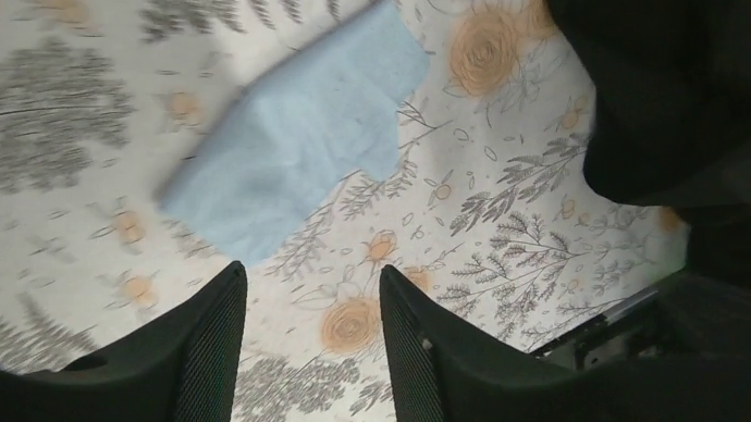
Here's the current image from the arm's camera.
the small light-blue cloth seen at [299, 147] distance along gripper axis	9.0 cm
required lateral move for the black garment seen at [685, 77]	Right
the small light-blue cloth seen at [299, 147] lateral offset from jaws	Left by 0.8 cm
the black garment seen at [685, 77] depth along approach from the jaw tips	14.2 cm
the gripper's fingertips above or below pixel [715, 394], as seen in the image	Above
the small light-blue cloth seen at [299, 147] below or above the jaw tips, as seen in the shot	Above
